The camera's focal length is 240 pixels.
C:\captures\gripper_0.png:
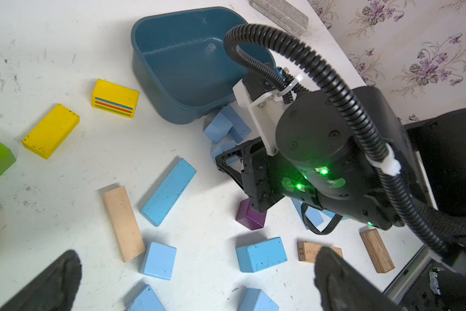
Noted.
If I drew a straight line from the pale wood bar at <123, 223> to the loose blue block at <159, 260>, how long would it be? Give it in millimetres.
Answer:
55 millimeters
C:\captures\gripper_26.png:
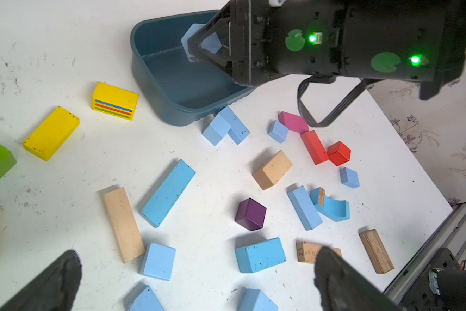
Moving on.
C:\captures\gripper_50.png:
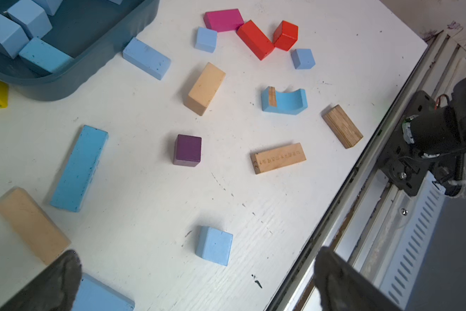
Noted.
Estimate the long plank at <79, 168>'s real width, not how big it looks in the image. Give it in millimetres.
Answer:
32 millimeters
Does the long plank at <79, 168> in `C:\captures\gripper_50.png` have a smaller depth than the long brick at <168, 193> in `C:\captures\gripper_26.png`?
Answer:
yes
